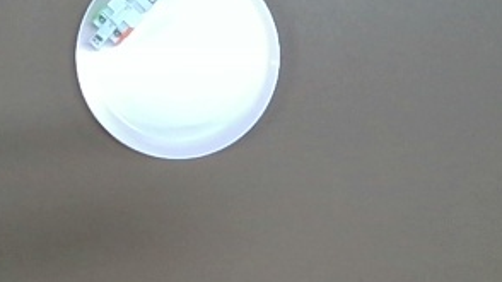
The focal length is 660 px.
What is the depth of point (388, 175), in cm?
62.8
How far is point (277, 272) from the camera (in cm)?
64.1
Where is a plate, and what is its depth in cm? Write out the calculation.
Position in the image: (186, 84)
Endpoints: (75, 56), (279, 56)
Size in pixels = 279 − 75 = 204 px
Physical size ≈ 18.4 cm
Depth = focal length × physical size / size in pixels = 660 × 18.4 / 204 = 59.5 cm
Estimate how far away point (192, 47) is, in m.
0.609
